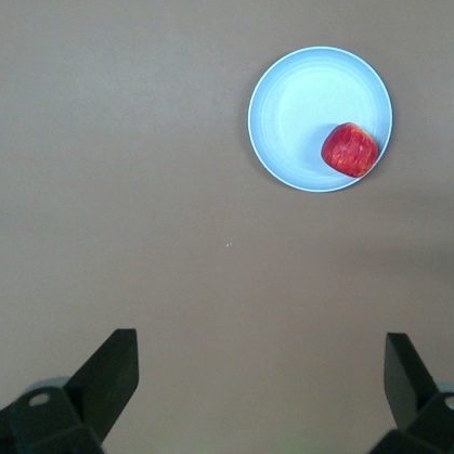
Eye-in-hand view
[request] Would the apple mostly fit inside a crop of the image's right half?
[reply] yes
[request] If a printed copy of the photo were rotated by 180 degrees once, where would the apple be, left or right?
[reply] left
